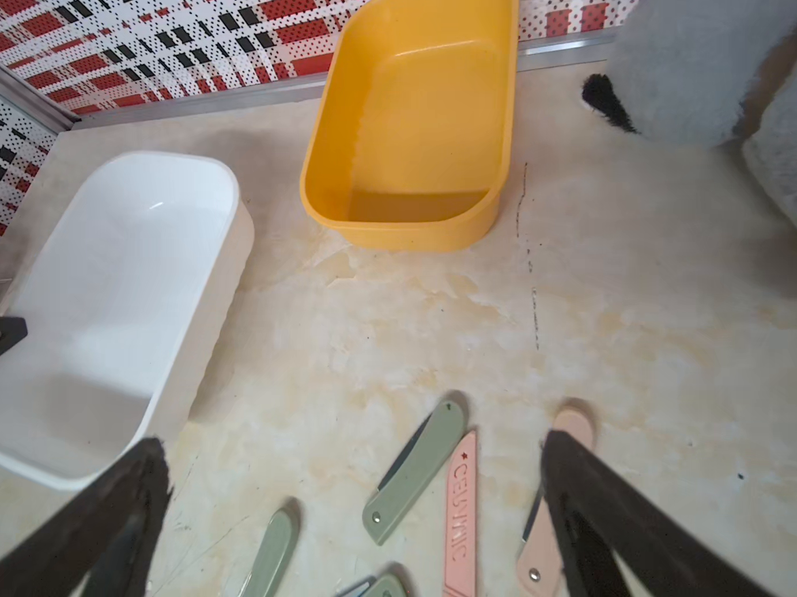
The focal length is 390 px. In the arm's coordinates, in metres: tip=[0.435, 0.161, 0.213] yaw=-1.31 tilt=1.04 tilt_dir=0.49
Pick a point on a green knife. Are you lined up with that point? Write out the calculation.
Green knife: at (431, 445)
Going straight down, the gripper lands at: (456, 484)
Offset right in the image ≈ -0.013 m
Offset up in the image ≈ 0.021 m
Image right, in the arm's axes = (cos(yaw), sin(yaw)) = (cos(-1.31), sin(-1.31)) = (0.258, -0.966)
Image up, in the arm's axes = (-sin(yaw), cos(yaw)) = (0.966, 0.258)
Move = offset right × image right + offset up × image up = -0.013 × (0.258, -0.966) + 0.021 × (0.966, 0.258) = (0.017, 0.018) m
New position = tip + move = (0.435, 0.161) + (0.017, 0.018) = (0.452, 0.179) m
Distance to move = √(0.017² + 0.018²) = 0.025 m
Lined up (within 0.02 m)? 0.025 ≥ 0.02, so no
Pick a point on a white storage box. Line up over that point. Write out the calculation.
White storage box: at (128, 289)
Going straight down, the gripper lands at: (456, 484)
Offset right in the image ≈ -0.288 m
Offset up in the image ≈ 0.154 m
Image right, in the arm's axes = (cos(yaw), sin(yaw)) = (cos(-1.31), sin(-1.31)) = (0.258, -0.966)
Image up, in the arm's axes = (-sin(yaw), cos(yaw)) = (0.966, 0.258)
Move = offset right × image right + offset up × image up = -0.288 × (0.258, -0.966) + 0.154 × (0.966, 0.258) = (0.074, 0.318) m
New position = tip + move = (0.435, 0.161) + (0.074, 0.318) = (0.509, 0.479) m
Distance to move = √(0.074² + 0.318²) = 0.326 m
Lined up already (within 0.02 m)? 0.326 ≥ 0.02, so no
